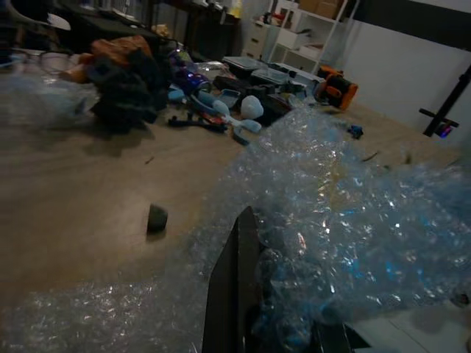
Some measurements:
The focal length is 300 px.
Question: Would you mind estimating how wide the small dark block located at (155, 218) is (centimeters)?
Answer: 1.8

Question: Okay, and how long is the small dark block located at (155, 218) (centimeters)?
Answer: 2.5

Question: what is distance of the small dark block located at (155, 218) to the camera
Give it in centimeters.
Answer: 28.5

